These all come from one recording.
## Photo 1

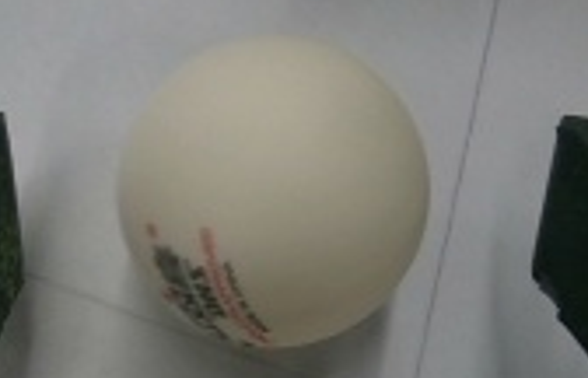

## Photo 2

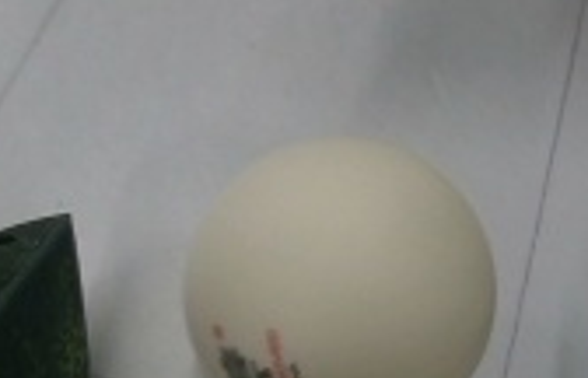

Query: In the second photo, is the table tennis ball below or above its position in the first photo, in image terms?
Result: Below.
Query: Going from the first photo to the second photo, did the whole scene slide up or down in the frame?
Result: Down.
